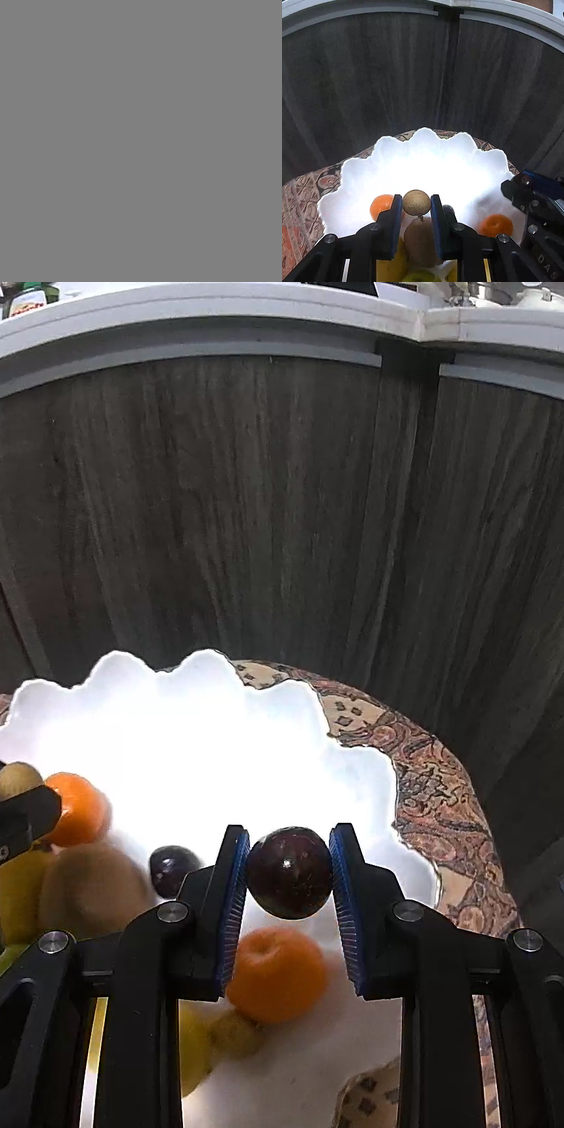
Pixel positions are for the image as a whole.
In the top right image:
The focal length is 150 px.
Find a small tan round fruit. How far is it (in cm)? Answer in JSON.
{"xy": [416, 202], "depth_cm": 11.1}
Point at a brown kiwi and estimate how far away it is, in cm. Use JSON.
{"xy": [419, 241], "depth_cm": 14.0}
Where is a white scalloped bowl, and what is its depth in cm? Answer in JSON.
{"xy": [424, 166], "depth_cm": 23.2}
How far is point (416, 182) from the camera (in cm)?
22.9
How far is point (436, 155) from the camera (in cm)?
23.0
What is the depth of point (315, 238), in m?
0.170
